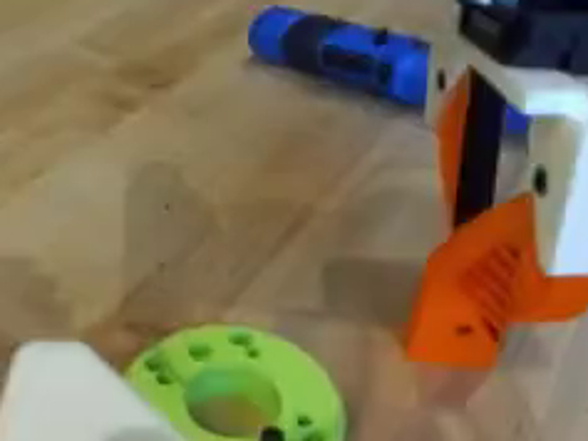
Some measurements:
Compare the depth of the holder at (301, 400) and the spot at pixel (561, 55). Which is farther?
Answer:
the holder at (301, 400)
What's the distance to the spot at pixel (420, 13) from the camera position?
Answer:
0.749 m
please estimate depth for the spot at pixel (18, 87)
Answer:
0.556 m
